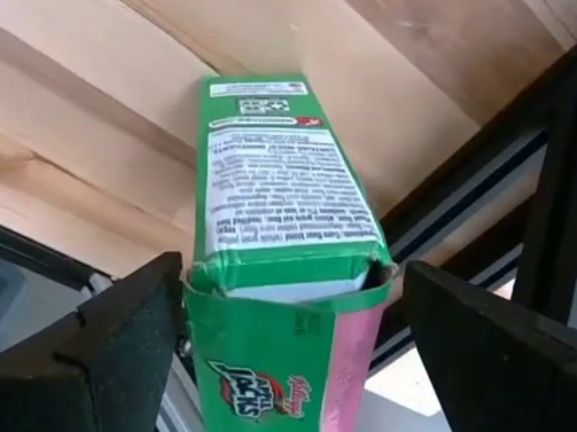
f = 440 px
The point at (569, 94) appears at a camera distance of 7.2 inches.
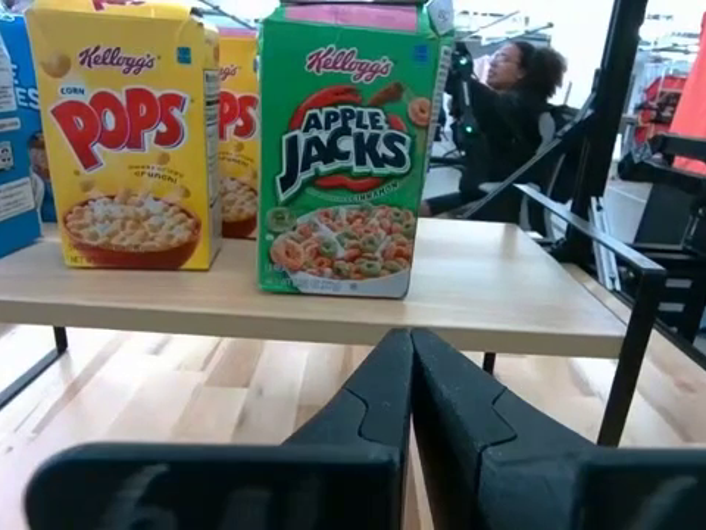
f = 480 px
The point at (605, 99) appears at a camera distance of 26.6 inches.
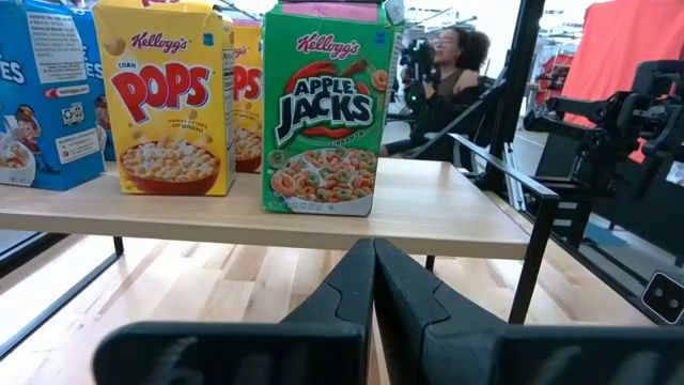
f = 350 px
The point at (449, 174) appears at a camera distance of 13.9 inches.
